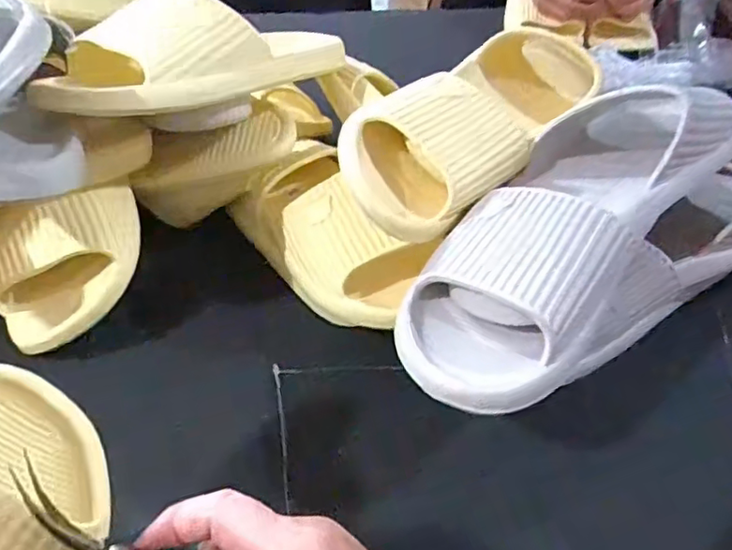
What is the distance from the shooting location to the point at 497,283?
35.1 cm

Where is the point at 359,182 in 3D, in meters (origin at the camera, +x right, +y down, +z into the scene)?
(-0.004, -0.060, 0.398)

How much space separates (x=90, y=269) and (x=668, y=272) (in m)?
0.406

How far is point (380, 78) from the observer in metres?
0.581

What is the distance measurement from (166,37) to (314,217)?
16.1cm

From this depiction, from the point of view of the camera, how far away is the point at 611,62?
82.3 cm

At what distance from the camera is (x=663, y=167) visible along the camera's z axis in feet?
1.269

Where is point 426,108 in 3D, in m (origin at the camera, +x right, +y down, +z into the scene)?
(0.042, -0.115, 0.424)

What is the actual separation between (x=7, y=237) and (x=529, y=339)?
35.4cm

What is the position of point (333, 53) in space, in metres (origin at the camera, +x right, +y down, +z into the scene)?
(-0.029, -0.198, 0.553)

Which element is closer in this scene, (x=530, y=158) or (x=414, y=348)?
(x=414, y=348)

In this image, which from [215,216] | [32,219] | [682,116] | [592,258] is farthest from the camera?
[215,216]

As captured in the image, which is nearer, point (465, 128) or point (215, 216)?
point (465, 128)

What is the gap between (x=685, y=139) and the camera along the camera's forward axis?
38.2 centimetres

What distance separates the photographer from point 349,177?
1.308ft

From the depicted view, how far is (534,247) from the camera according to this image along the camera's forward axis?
1.166 ft

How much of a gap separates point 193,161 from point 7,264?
160 mm

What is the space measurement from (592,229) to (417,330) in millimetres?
116

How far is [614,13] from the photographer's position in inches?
34.72

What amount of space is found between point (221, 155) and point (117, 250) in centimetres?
12.5

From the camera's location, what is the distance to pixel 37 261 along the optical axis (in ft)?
1.378

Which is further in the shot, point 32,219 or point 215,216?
point 215,216

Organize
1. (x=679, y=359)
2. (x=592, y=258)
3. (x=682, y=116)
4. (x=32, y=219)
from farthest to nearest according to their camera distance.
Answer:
(x=679, y=359), (x=32, y=219), (x=682, y=116), (x=592, y=258)
